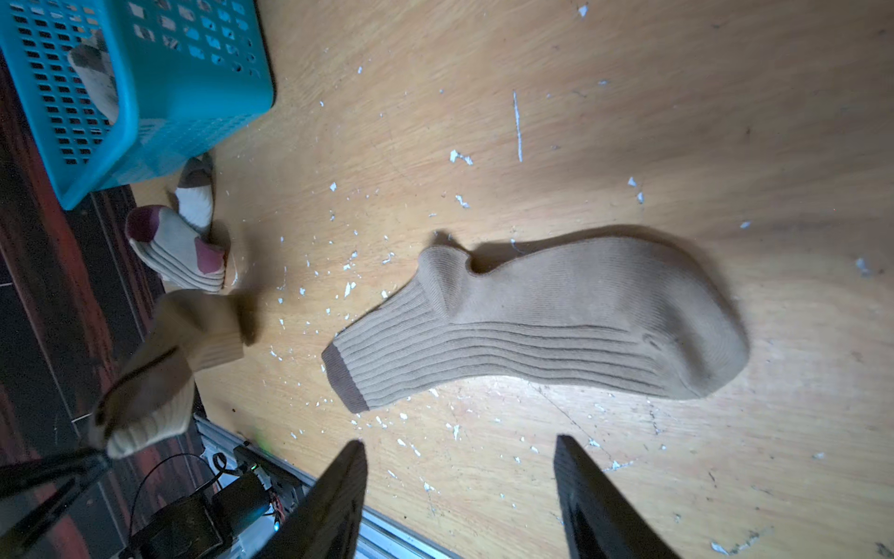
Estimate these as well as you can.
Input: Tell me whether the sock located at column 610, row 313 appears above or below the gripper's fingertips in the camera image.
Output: above
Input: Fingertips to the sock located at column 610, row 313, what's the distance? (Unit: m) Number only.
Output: 0.107
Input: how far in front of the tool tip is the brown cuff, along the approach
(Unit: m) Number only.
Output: 0.171
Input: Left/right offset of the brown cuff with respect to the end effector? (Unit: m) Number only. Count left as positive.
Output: 0.113
